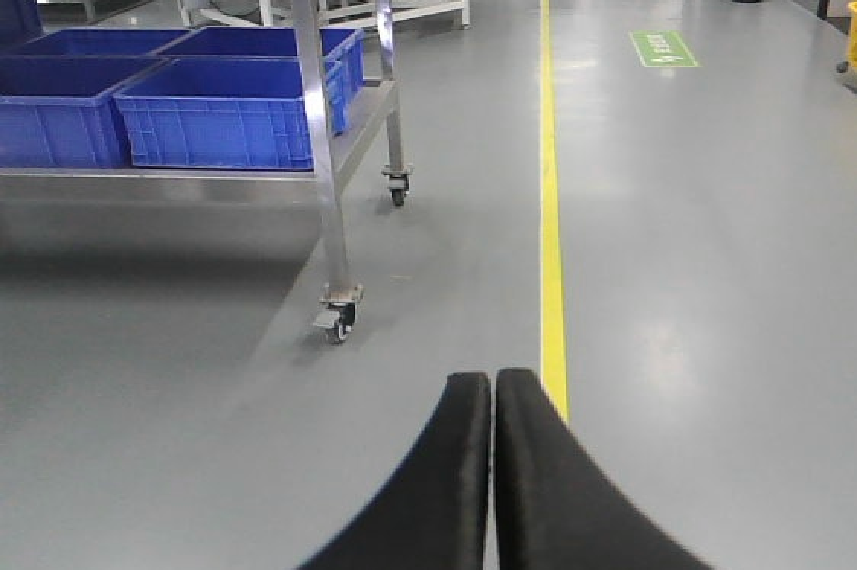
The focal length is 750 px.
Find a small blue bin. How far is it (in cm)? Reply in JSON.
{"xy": [202, 113], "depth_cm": 159.0}
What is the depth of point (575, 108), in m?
3.121
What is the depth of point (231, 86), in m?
1.871
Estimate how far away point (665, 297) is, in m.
1.846
